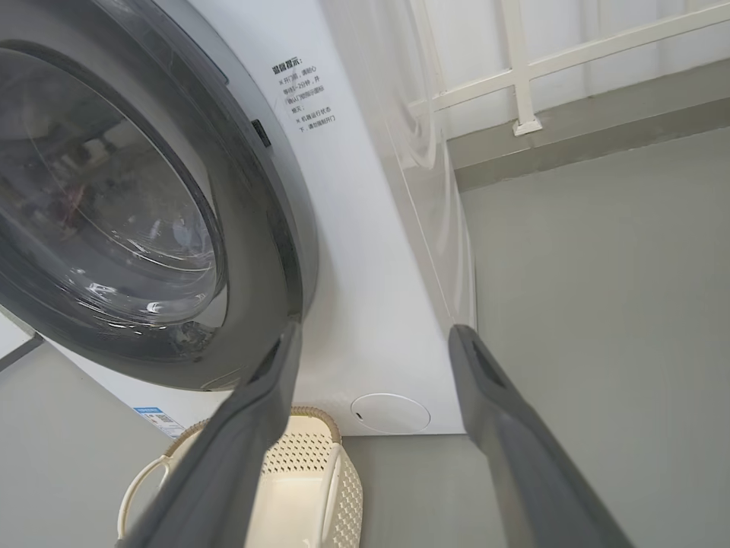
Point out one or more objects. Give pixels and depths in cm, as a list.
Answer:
- white railing [516, 68]: 86.7 cm

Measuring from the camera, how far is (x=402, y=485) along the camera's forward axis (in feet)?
1.526

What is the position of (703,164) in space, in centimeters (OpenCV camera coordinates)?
(66.7, -21.7, 70.6)

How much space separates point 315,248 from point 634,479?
0.400 metres

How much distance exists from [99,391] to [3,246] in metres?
0.663

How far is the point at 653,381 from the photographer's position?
43.8 cm

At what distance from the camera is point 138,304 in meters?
0.443

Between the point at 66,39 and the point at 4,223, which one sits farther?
the point at 4,223

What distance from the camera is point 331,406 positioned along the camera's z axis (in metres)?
0.483

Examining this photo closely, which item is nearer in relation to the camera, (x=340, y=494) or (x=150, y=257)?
(x=340, y=494)

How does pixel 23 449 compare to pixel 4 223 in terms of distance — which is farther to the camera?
pixel 23 449

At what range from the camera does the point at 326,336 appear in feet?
1.299

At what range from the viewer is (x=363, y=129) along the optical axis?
0.253 meters

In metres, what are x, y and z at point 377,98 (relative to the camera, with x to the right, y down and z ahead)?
(0.010, -0.130, 0.275)

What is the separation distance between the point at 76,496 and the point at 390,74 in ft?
2.985

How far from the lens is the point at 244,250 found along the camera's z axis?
0.926 feet

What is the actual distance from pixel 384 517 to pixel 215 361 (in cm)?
27.8

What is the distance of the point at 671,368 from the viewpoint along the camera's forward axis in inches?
17.34
